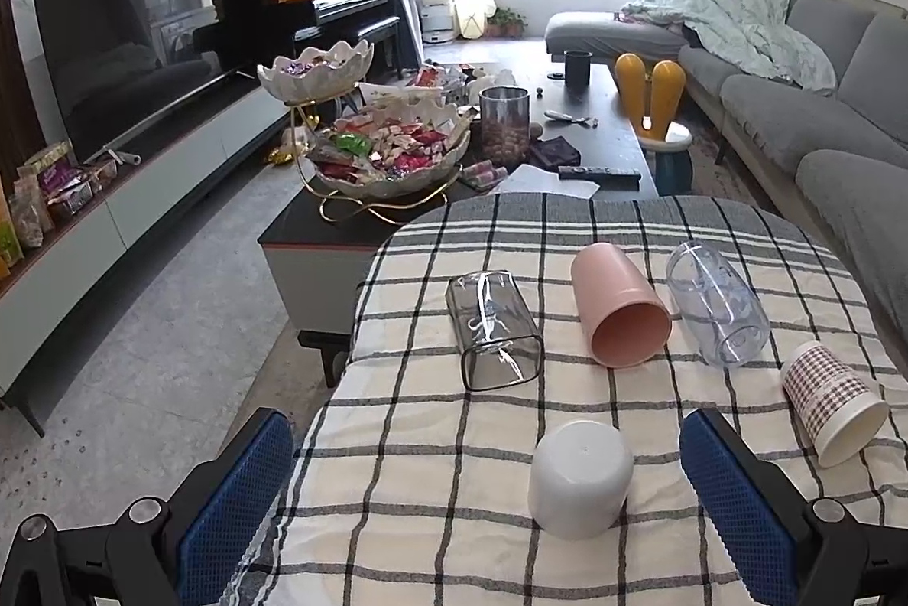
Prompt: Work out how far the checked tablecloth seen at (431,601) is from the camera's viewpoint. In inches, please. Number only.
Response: 9.7

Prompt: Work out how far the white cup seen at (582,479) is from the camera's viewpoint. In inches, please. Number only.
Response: 10.0

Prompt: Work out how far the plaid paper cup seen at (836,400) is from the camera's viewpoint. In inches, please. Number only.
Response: 10.9

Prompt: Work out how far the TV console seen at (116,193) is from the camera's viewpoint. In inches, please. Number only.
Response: 44.6

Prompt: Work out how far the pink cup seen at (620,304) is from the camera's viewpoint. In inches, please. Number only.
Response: 14.1

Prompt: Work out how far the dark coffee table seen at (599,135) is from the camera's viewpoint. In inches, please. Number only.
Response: 41.1

